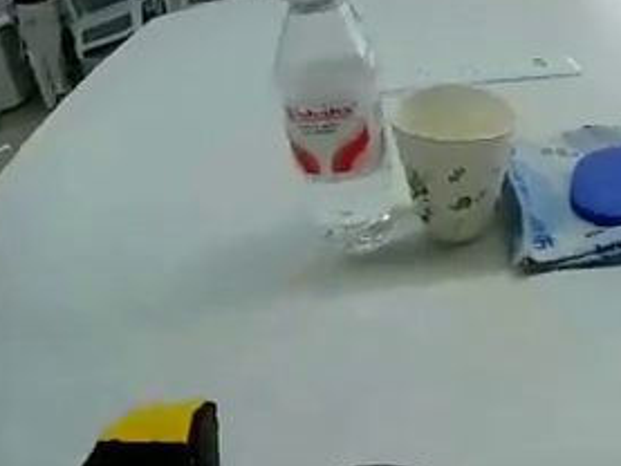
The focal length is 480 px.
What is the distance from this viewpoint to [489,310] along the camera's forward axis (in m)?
0.240

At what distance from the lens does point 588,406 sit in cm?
18.2

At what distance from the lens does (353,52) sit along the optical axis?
0.217m

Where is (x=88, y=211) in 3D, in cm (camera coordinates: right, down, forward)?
(-21.5, -1.5, 41.6)

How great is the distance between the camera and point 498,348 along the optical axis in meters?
0.221

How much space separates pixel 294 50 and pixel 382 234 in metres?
0.129

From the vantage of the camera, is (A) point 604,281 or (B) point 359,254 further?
(B) point 359,254

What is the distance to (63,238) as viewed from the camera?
0.395 metres

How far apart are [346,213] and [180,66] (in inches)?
19.86

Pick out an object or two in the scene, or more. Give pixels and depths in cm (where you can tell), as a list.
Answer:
- water bottle (328, 104)
- paper cup (451, 160): 23.6 cm

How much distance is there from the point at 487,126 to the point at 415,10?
485 millimetres

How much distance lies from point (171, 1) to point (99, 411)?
10.180ft

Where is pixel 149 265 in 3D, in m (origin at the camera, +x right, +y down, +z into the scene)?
(-0.122, 0.025, 0.338)

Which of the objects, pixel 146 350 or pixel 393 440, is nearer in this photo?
pixel 393 440

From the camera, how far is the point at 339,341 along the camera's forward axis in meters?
0.252

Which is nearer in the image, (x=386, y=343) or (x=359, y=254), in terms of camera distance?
(x=386, y=343)

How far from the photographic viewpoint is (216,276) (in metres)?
0.313

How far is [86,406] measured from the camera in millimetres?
256
